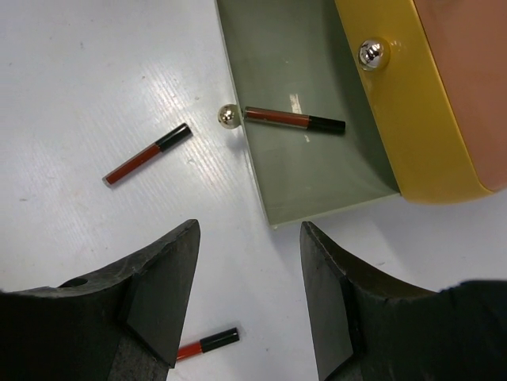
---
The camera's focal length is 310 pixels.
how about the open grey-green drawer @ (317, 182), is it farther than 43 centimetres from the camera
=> No
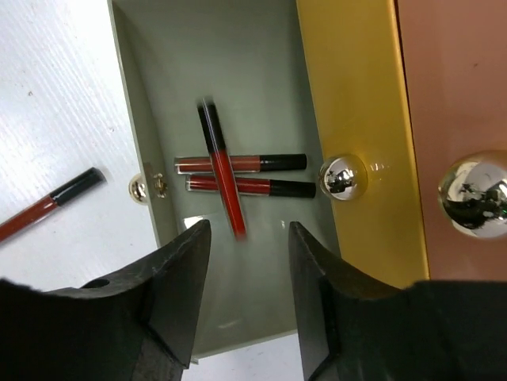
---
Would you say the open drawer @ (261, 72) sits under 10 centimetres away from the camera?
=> No
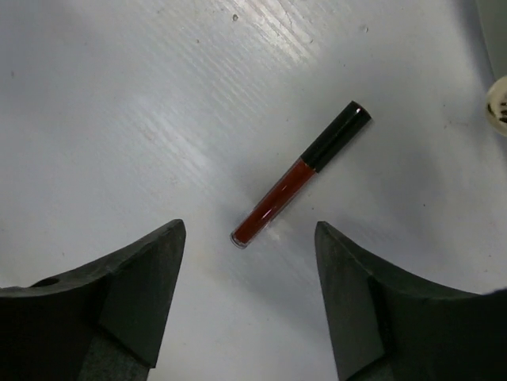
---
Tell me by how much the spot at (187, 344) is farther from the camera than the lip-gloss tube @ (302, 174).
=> Around 7.1 centimetres
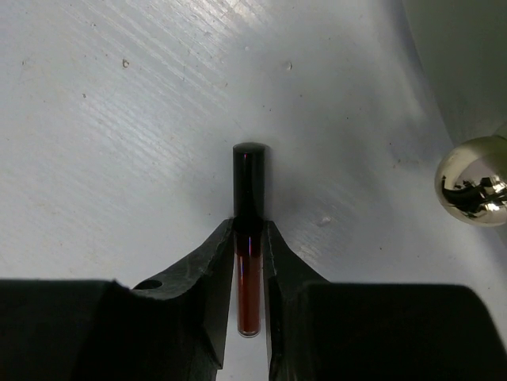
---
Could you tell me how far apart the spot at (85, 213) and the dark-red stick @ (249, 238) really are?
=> Around 8.0 centimetres
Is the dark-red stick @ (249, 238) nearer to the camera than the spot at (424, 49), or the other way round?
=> The spot at (424, 49)
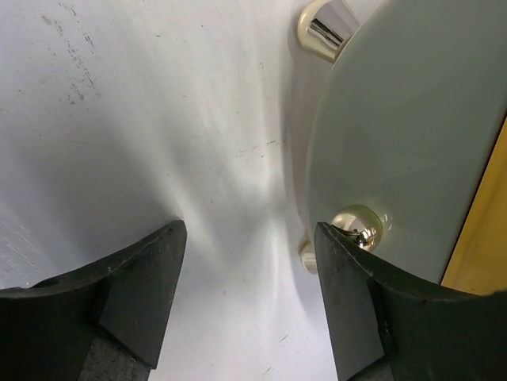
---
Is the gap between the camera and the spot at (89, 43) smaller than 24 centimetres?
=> Yes
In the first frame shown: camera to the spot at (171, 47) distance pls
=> Around 34.6 centimetres
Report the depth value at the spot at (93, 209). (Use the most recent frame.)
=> Around 11.8 centimetres
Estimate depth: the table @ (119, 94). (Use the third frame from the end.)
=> Around 17.8 centimetres
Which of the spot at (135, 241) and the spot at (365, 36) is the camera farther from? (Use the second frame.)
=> The spot at (135, 241)
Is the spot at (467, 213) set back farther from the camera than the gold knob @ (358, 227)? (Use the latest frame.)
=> No
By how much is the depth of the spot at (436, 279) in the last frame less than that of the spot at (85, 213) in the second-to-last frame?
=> 3.2 centimetres
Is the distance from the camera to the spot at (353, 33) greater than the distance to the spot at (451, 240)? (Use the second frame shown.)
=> Yes
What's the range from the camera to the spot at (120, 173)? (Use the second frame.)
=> Around 25.5 centimetres
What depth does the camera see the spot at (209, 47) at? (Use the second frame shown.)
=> Around 20.0 centimetres
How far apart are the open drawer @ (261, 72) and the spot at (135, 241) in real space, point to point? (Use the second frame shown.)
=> Around 17.3 centimetres
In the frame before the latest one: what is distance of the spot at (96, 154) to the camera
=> Around 13.5 centimetres
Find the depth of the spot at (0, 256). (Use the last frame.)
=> Around 10.4 centimetres
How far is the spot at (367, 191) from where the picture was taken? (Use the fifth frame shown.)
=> Around 12.6 centimetres
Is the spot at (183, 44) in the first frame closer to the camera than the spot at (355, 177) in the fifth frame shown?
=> No
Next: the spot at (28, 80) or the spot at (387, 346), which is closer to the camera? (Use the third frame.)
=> The spot at (387, 346)
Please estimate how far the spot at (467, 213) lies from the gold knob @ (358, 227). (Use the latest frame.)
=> Around 4.0 centimetres
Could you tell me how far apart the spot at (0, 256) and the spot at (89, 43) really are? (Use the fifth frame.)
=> Around 7.7 centimetres
